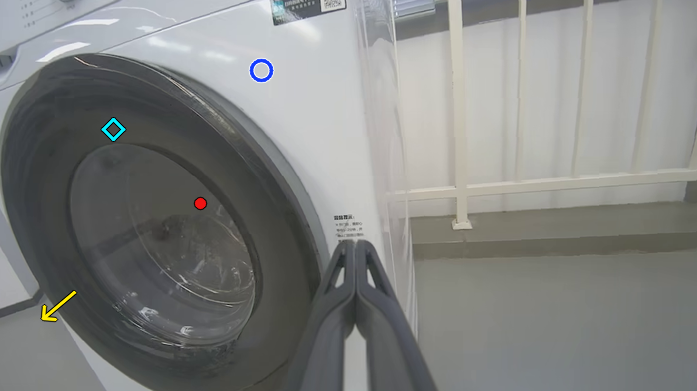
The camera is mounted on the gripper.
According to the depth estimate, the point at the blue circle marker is 277 millimetres from the camera.
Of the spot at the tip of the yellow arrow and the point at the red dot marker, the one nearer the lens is the point at the red dot marker.
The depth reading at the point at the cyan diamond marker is 313 millimetres.
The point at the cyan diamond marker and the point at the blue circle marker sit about 181 millimetres from each other.
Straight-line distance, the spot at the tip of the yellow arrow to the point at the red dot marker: 1386 millimetres.
